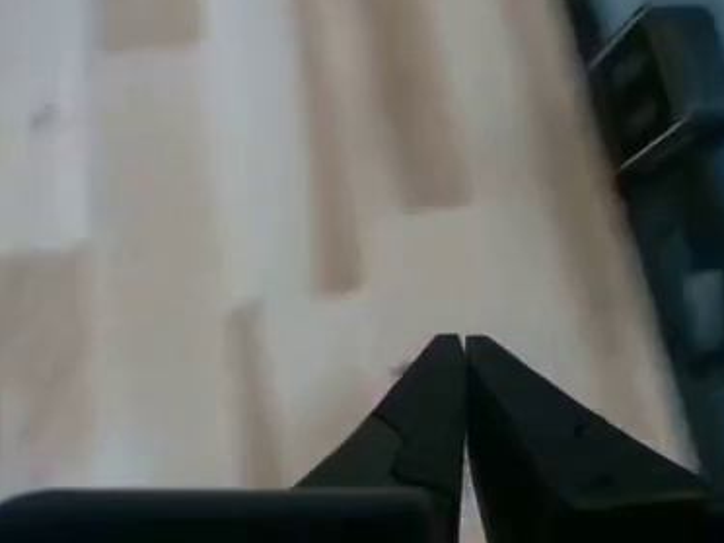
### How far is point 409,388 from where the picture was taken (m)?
Approximately 0.082 m.

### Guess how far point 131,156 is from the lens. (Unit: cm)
Approximately 21.8 cm.

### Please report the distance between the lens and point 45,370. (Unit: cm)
Approximately 19.7 cm.

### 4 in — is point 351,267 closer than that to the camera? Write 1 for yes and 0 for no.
0

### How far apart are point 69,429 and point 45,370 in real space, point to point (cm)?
Approximately 1.9 cm.

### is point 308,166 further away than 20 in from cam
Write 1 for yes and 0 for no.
0

